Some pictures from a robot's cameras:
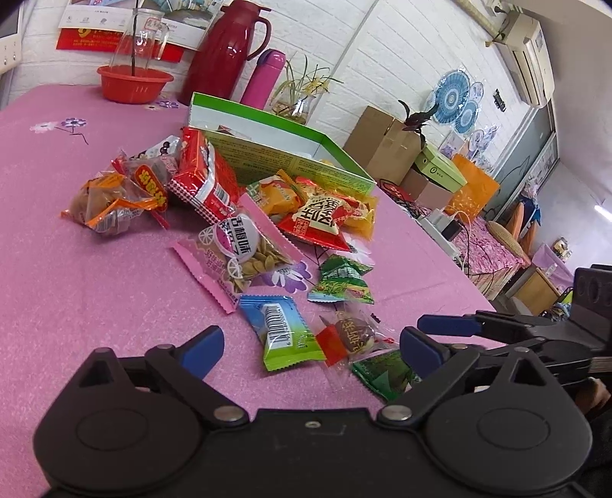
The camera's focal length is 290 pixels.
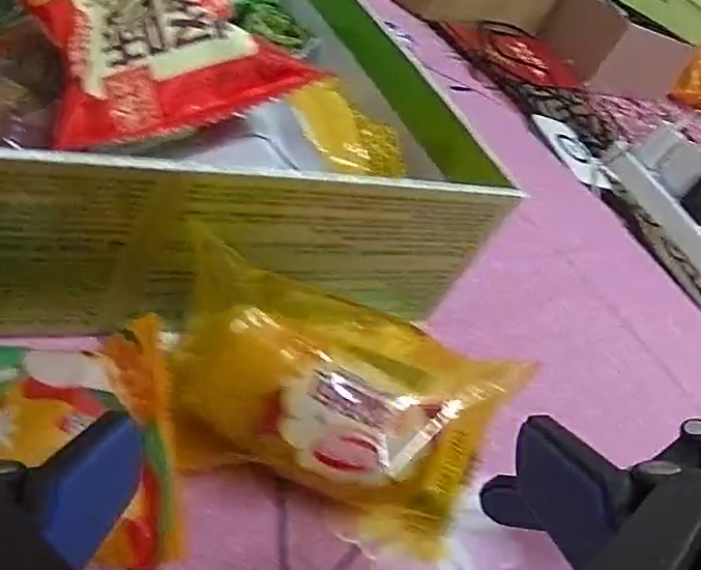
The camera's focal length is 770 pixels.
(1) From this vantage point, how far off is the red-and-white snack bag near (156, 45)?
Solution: around 21.3 cm
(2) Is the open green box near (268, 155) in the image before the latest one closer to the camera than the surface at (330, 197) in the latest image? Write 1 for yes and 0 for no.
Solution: 0
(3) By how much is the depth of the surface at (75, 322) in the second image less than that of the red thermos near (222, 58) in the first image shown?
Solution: 29.3 cm
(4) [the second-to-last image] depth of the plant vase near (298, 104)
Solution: around 71.3 cm
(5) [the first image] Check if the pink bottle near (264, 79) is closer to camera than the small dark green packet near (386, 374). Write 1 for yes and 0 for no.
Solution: 0
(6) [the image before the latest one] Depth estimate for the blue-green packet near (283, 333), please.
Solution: around 18.6 cm
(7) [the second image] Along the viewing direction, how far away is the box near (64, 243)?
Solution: around 19.1 cm
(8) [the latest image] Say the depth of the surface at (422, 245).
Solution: around 26.8 cm
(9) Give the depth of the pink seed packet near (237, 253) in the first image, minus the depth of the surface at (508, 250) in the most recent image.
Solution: -17.8 cm
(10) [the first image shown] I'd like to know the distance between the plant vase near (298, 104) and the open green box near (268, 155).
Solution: around 50.7 cm
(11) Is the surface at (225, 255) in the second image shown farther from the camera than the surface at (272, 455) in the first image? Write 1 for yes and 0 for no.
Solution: 1
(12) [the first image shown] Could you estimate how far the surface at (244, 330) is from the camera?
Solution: around 19.9 cm
